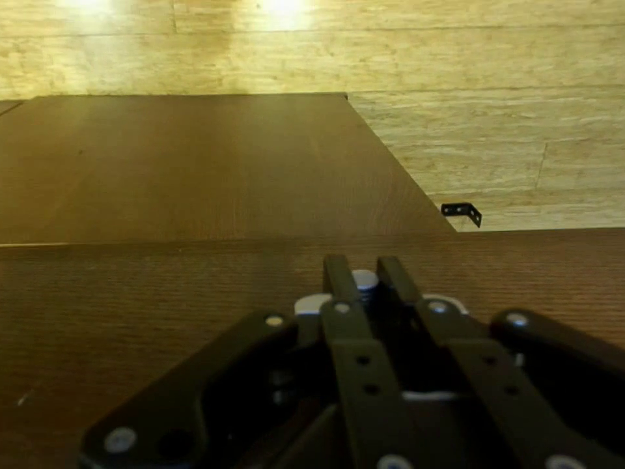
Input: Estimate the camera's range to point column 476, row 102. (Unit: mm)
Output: Close to 1251 mm.
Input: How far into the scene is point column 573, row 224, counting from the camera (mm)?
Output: Estimated at 1487 mm.
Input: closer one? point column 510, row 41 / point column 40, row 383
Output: It's point column 40, row 383.
